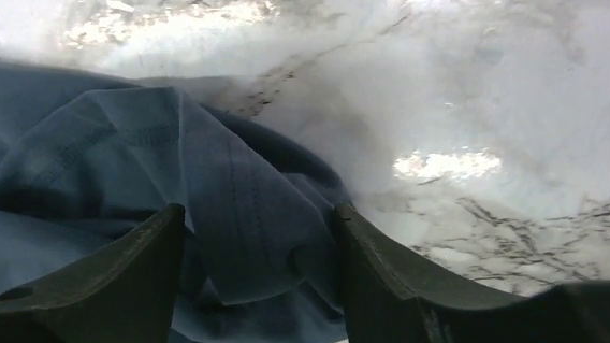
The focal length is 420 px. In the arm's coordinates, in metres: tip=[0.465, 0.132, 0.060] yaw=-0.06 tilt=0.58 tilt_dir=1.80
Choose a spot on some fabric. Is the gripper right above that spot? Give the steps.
Fabric: pixel (51, 162)
Going straight down, the gripper lands at: (257, 212)
Error right in the image ≈ -0.098 m
Error up in the image ≈ 0.005 m
Image right, in the arm's axes = (cos(yaw), sin(yaw)) = (cos(-0.06), sin(-0.06)) = (0.998, -0.060)
Image up, in the arm's axes = (-sin(yaw), cos(yaw)) = (0.060, 0.998)
Move = error right × image right + error up × image up = -0.098 × (0.998, -0.060) + 0.005 × (0.060, 0.998) = (-0.098, 0.011) m
Goal = tip + move = (0.465, 0.132) + (-0.098, 0.011) = (0.367, 0.143) m
Distance to move = √((-0.098)² + 0.011²) = 0.099 m
Lined up (within 0.02 m)? 0.099 ≥ 0.02, so no
